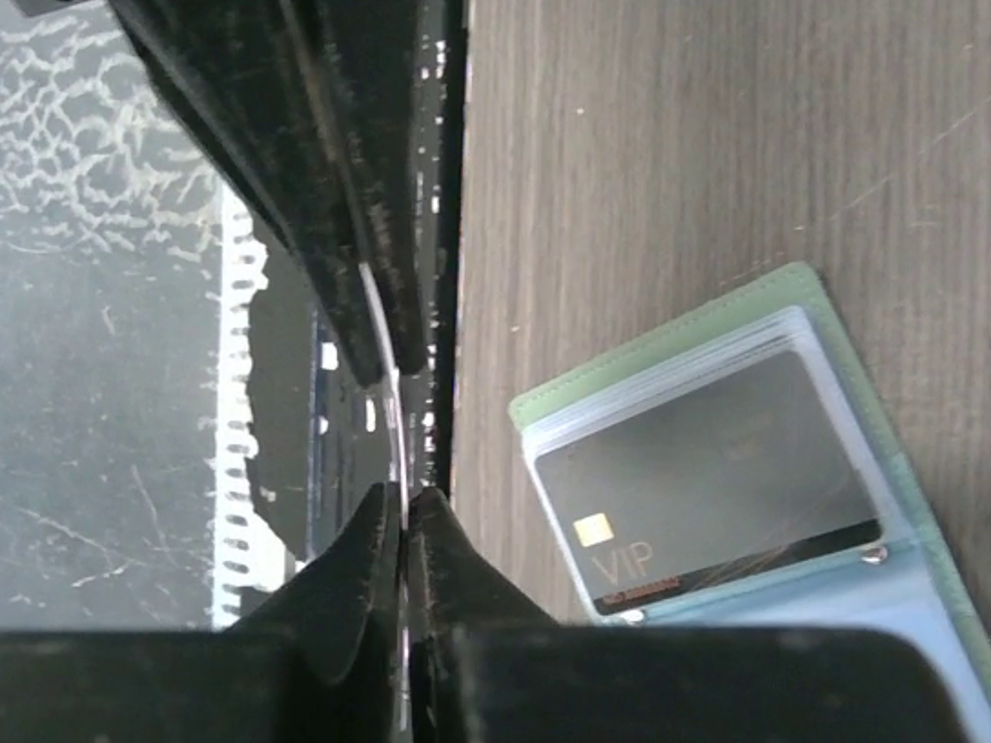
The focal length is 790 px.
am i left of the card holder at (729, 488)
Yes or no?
yes
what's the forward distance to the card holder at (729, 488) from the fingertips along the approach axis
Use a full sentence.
The gripper's remaining advance to be level with the card holder at (729, 488) is 1.6 in.
